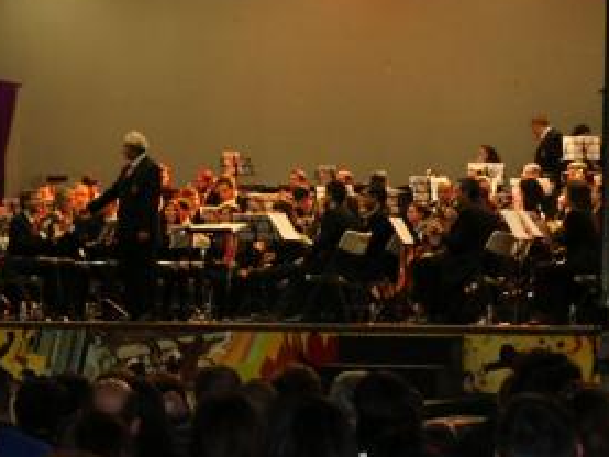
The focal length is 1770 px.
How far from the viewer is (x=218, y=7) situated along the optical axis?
67.7 ft

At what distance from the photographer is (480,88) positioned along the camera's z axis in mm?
19557

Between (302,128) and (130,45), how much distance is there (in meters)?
2.43

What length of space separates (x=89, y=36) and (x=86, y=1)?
1.38ft

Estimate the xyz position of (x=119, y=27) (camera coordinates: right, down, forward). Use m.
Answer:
(-2.21, -2.41, 21.12)

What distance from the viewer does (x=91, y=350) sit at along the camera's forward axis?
11.8 meters

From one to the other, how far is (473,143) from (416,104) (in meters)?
0.82

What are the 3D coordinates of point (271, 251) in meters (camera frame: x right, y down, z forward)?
(-0.28, 0.20, 15.08)

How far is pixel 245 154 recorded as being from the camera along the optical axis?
20477mm

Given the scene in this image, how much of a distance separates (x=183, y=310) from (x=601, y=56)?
606 centimetres

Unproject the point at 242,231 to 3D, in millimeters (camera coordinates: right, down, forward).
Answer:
(-494, 26, 14213)

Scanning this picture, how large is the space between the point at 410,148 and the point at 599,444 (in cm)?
1543

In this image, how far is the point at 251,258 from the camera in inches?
598

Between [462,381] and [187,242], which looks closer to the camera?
[462,381]

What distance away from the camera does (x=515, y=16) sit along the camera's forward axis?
63.8 feet

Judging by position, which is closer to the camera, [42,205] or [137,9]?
[42,205]

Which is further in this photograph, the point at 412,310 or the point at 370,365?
the point at 412,310

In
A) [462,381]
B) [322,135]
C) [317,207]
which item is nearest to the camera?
[462,381]

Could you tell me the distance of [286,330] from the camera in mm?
11360

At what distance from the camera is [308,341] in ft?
37.4

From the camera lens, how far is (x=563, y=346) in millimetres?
10527

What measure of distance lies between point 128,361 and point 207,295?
3738 mm

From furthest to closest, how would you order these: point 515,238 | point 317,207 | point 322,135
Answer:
point 322,135 > point 317,207 > point 515,238
